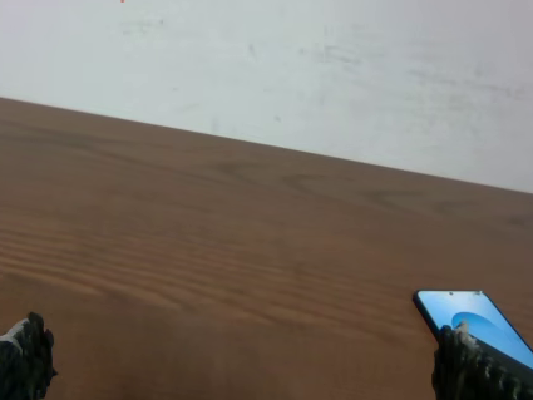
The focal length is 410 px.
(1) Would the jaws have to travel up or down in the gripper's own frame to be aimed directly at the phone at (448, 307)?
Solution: down
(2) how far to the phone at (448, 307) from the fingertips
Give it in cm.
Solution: 32.1
